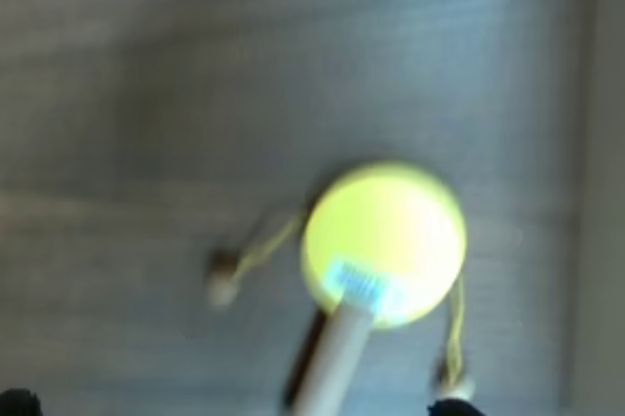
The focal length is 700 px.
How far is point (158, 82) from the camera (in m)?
0.222
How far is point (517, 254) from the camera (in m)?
0.225
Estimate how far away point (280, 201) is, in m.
0.228
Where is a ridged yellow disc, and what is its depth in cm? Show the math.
Location: (387, 220)
Endpoints: (310, 219), (459, 267)
Span in the image = sqrt((459 - 310)**2 + (267 - 219)**2) = 157 px
Actual span ~ 4.9 cm
Distance = focal length * actual span / span in the image = 700 * 4.9 / 157 = 21.8 cm
